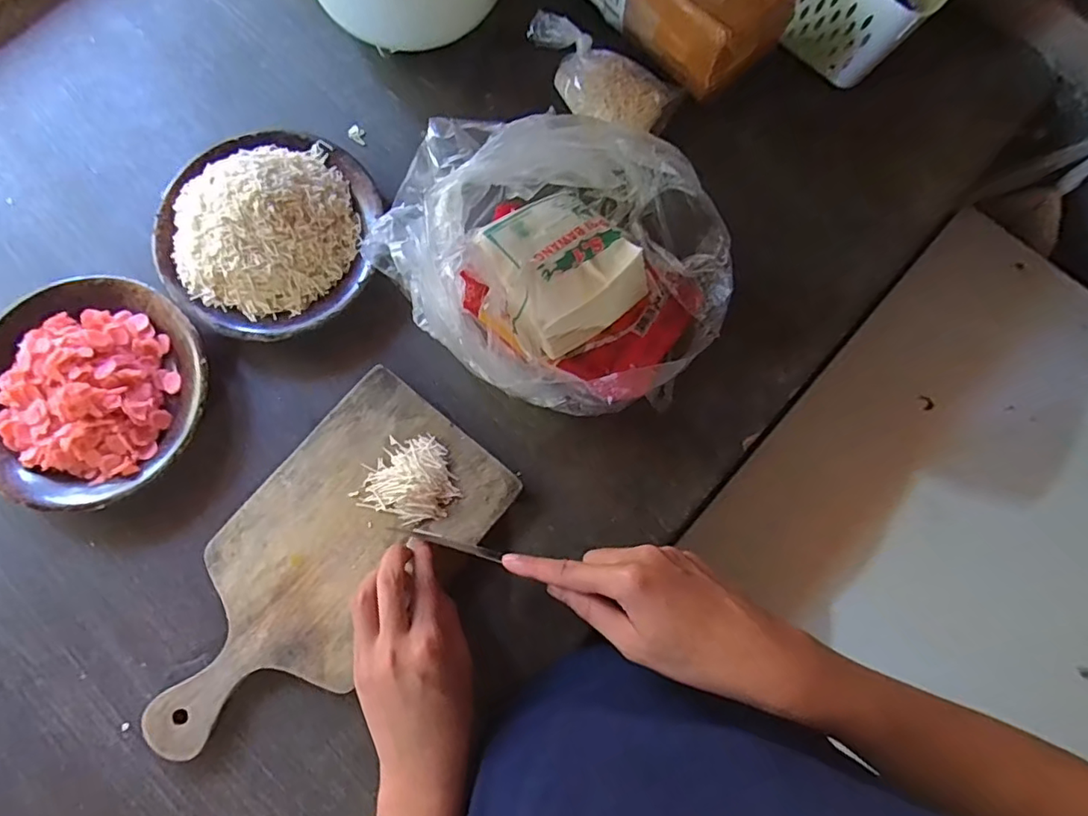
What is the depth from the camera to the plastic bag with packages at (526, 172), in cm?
44.0
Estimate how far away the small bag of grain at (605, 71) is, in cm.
50.9
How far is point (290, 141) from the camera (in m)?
0.43
